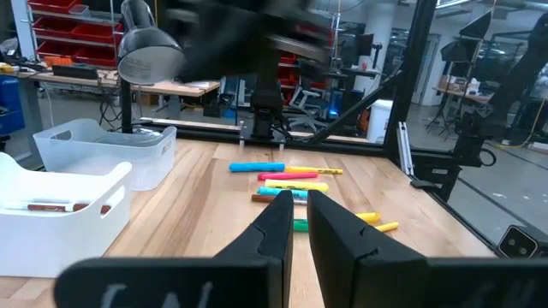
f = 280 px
[request] Is the gap between the camera and the white bin near [51, 218] smaller than 510 millimetres? Reply YES or NO.
[reply] YES
[request] Can you tell me whether pixel [65, 127] or pixel [19, 235] is closer to the camera?
[reply] Pixel [19, 235]
[request] What is the Euclidean distance between the white bin near [51, 218] and pixel [378, 192]? [mm]
[reply] 526 millimetres
[request] In this picture, how far from the camera is pixel [4, 110]? [mm]
[reply] 2624 millimetres
[request] how much behind pixel [106, 249] is pixel [378, 192]
[mm]
[reply] 237 millimetres
[request] Determine whether pixel [400, 97] is located at a distance greater than 1000 millimetres from the camera. Reply YES or NO.
[reply] NO
[request] Range to pixel [2, 162]? [mm]
[reply] 370 millimetres
[request] how far is it pixel [2, 162] to pixel [4, 110]
[mm]
[reply] 3198 millimetres
